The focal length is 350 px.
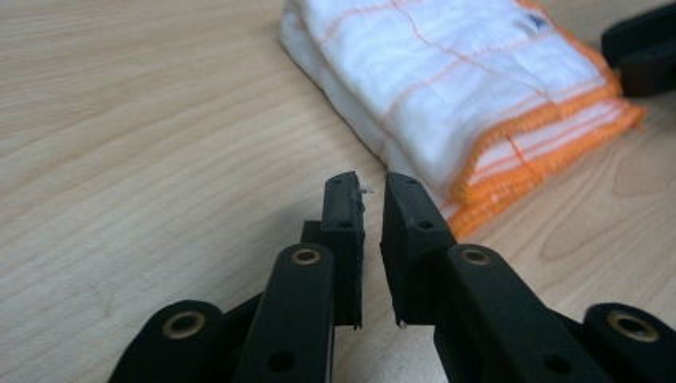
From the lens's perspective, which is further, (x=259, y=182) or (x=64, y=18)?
(x=64, y=18)

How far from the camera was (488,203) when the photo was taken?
11.7 cm

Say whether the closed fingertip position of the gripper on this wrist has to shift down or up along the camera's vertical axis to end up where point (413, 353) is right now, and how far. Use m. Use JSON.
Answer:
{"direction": "down", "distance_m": 0.043}

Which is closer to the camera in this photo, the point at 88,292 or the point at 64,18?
the point at 88,292

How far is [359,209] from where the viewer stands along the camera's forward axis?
8.8 centimetres

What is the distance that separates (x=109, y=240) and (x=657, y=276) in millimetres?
199

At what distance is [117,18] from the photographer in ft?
0.50

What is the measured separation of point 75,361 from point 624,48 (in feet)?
0.91

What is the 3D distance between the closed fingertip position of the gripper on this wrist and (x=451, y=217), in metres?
0.03

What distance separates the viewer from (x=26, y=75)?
5.06 inches

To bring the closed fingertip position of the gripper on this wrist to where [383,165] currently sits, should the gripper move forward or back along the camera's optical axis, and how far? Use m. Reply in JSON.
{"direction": "forward", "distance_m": 0.026}

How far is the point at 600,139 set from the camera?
158mm

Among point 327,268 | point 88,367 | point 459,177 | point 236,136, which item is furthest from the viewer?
point 236,136

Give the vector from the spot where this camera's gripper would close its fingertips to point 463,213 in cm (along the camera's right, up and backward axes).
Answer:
(3.1, -0.1, -0.2)

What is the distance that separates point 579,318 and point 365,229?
0.08m

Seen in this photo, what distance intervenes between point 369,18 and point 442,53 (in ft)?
0.11

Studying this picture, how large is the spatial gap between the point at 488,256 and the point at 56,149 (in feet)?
0.45

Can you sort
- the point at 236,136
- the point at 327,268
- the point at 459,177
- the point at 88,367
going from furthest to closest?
the point at 236,136
the point at 459,177
the point at 88,367
the point at 327,268

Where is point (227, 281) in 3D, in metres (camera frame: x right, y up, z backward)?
(-0.033, -0.028, -0.105)

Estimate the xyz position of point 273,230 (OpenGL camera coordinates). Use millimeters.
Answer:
(-21, -13, -116)

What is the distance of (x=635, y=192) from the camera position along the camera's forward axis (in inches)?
6.16

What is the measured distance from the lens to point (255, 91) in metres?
0.14

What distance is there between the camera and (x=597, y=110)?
0.16m

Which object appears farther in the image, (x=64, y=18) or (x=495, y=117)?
(x=64, y=18)

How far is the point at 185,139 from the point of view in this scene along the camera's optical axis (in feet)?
0.42

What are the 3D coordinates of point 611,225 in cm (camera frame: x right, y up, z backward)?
(11.6, -1.5, -14.4)
